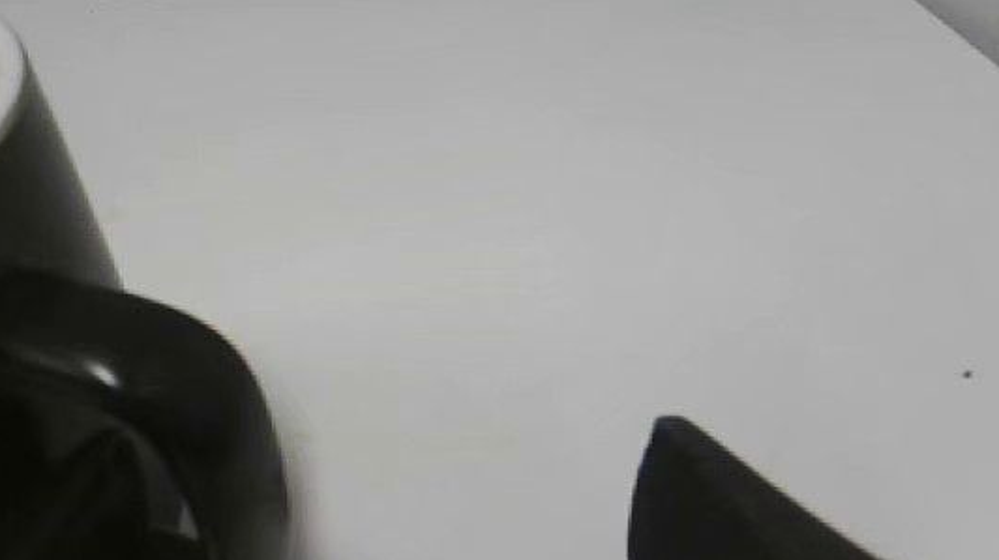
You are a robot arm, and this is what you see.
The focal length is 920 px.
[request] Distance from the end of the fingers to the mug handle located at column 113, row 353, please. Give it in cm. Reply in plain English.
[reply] From the fingertips, the distance to the mug handle located at column 113, row 353 comes to 4.6 cm.
